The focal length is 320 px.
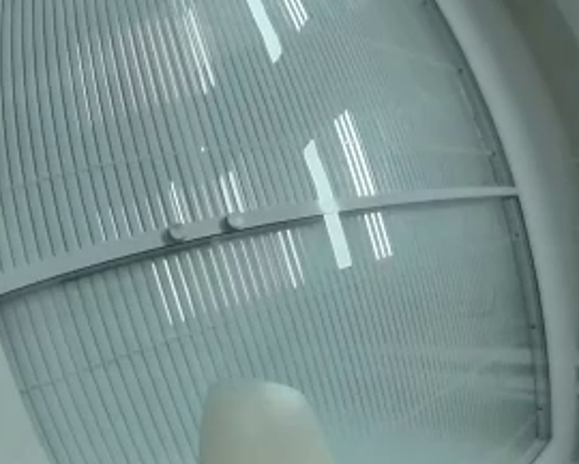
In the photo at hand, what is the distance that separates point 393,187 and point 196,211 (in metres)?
0.530

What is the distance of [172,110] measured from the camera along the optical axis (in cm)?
65.5

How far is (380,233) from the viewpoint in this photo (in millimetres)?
823

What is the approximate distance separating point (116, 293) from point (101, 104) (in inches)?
14.52

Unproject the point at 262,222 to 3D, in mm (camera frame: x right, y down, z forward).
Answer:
(-51, -19, 642)

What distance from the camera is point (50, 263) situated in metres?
0.454

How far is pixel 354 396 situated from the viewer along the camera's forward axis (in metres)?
0.650

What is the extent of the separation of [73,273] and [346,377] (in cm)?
58.2

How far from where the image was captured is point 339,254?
74.6 cm

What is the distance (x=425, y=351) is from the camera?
0.788 metres

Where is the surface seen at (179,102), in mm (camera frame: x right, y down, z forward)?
(-220, -274, 668)

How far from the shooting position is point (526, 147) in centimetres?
136.6

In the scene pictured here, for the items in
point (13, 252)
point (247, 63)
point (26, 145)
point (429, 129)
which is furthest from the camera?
point (429, 129)

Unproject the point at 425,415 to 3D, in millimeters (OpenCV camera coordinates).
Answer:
(373, 466, 727)

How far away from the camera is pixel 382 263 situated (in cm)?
79.8

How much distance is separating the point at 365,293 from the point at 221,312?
347 mm

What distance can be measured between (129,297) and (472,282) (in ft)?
3.198

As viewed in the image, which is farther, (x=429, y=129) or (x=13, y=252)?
(x=429, y=129)

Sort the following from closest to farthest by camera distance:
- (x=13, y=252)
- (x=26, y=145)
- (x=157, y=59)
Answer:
(x=13, y=252) < (x=26, y=145) < (x=157, y=59)

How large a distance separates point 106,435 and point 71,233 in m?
0.350

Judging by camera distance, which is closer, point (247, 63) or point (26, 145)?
point (26, 145)

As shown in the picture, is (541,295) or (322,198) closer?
(322,198)

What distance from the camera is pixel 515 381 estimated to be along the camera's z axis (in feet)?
3.225
